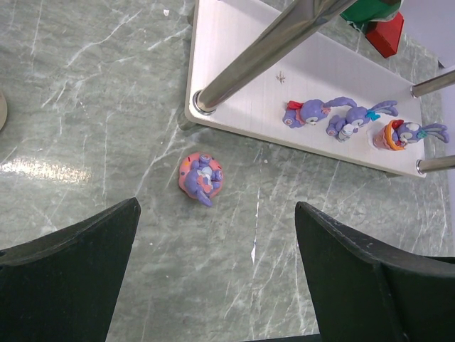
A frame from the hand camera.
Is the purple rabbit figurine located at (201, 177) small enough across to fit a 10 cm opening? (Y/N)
Y
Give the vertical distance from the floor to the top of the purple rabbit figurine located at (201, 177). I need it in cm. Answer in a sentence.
It reaches 6.5 cm.
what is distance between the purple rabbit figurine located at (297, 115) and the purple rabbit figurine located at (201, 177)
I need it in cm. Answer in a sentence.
I'd say 15.2 cm.
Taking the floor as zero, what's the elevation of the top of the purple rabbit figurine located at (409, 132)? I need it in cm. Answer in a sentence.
Its top is 16.9 cm up.
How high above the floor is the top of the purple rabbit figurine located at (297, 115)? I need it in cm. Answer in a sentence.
It reaches 12.3 cm.
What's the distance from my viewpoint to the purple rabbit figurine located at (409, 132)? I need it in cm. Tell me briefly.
Somewhere near 40.7 cm.
